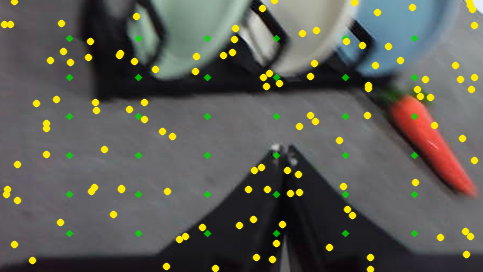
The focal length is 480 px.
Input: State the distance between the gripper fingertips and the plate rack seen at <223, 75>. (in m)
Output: 0.431 m.
